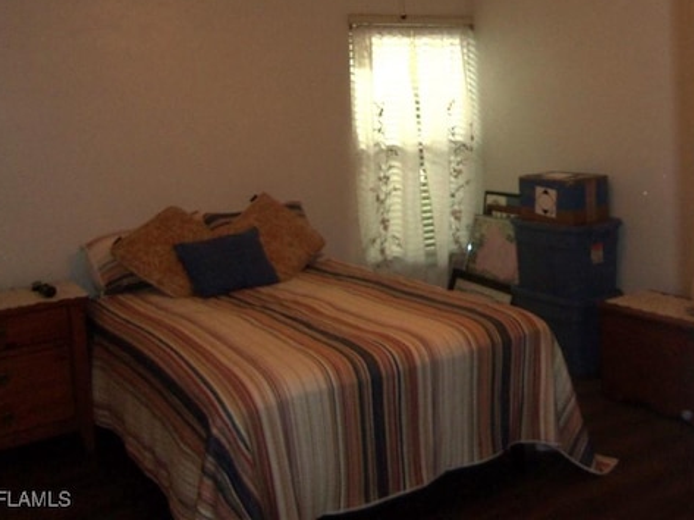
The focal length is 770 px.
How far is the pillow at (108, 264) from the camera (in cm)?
358.1
